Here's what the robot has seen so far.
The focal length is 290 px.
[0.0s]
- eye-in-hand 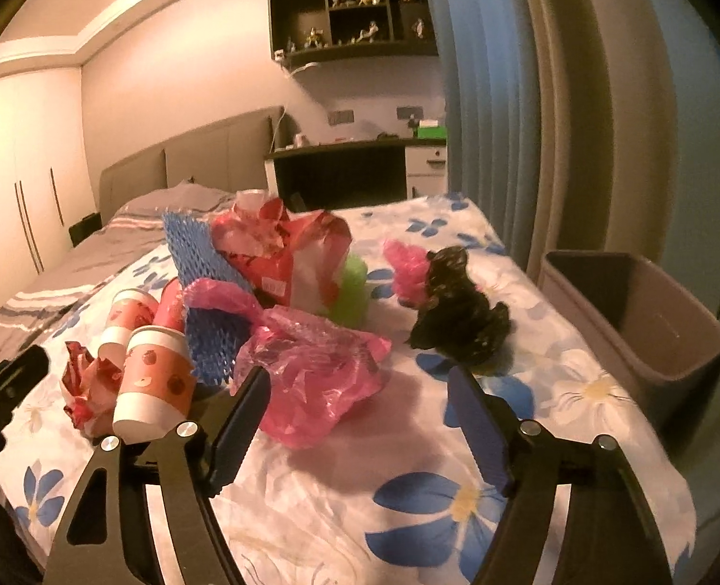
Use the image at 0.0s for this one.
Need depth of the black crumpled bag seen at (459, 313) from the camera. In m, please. About 0.216 m.
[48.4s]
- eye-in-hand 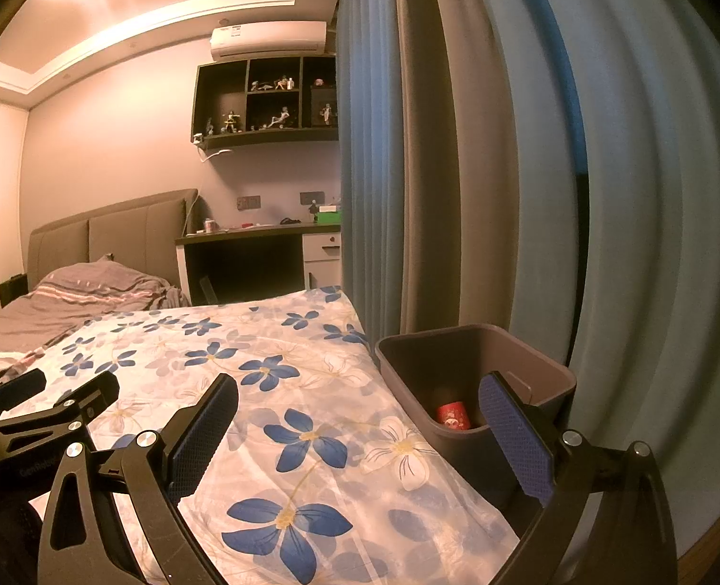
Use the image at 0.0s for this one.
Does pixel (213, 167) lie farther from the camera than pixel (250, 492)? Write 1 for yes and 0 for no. 1
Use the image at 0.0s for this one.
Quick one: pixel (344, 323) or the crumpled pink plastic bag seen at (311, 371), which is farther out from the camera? Pixel (344, 323) is further away.
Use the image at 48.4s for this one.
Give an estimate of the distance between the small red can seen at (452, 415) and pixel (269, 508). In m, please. Approximately 0.360 m.
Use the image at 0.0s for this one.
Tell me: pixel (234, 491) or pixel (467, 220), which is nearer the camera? Pixel (234, 491) is closest.
